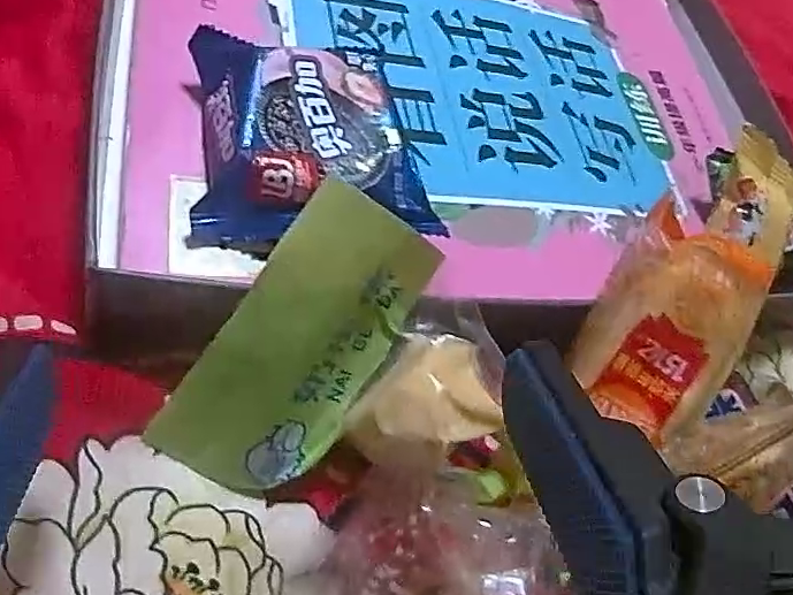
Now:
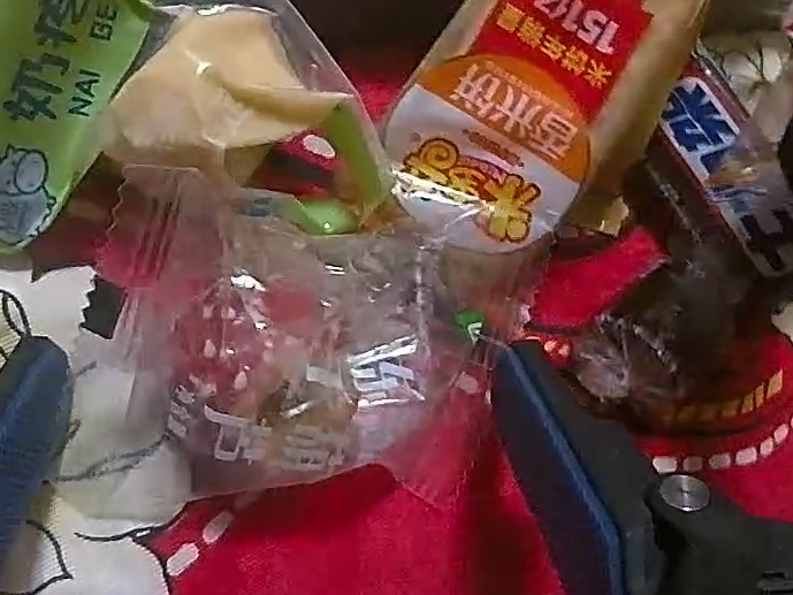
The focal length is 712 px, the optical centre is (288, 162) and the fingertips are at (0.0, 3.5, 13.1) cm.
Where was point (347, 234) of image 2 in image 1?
[501, 505]
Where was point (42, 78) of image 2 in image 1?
[318, 376]
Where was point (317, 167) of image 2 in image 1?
[490, 449]
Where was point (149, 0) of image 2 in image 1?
[395, 327]
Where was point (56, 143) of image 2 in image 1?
[314, 418]
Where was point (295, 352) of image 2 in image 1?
[452, 562]
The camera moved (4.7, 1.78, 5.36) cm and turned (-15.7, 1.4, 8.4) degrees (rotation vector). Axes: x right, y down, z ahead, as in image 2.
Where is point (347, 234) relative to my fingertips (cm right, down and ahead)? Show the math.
Match in image 1: (501, 505)
Lens distortion: too large to triangulate
Depth ≈ 11.6 cm
Right of the camera = (x - centre x) * depth / focal length = (347 - 288) * 11.6 / 712 = 1.0 cm
Down from the camera = (y - centre y) * depth / focal length = (234 - 162) * 11.6 / 712 = 1.2 cm
From the fingertips = (right, down, depth) - fingertips = (1.0, 1.2, 11.6) - (0.0, 3.5, 13.1) = (1.0, -2.3, -1.5) cm
Between the fingers? no
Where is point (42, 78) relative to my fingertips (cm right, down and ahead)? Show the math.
Match in image 1: (318, 376)
Lens distortion: small
Corrected for the turn = (318, 376) rotated by (15.7, -1.4, -8.4) degrees = (315, 170)
Shift in x = 315 - 42 = 273 px
Pixels from centre = 315 - 288 = 27 px
Depth = (focal length * move right - pixels from centre * move ahead) / shift = (712 * 4.7 - 27 * 5.36) / 273 = (3346.4 - 144.72) / 273 = 3201.68 / 273 = 11.7 cm
Right of the camera ≈ -4.2 cm
Down from the camera ≈ -1.4 cm
From the fingertips = (right, down, depth) - fingertips = (-4.2, -1.4, 11.7) - (0.0, 3.5, 13.1) = (-4.2, -4.9, -1.4) cm
Between the fingers? no
